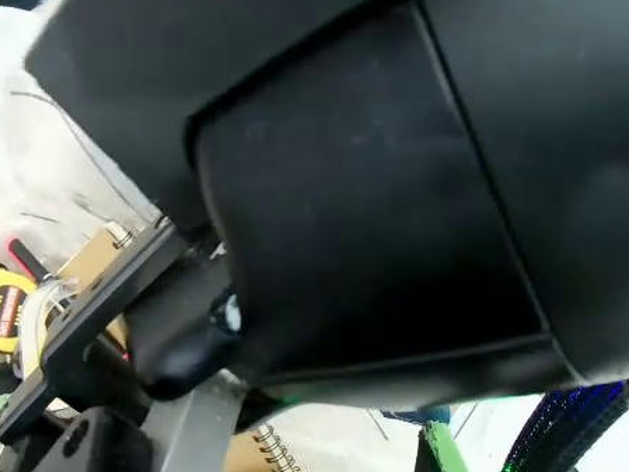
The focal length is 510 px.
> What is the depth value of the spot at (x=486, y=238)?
41 millimeters
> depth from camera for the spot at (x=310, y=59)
44 millimeters
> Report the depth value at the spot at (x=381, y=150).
43 millimeters
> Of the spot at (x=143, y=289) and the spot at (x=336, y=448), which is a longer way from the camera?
The spot at (x=336, y=448)
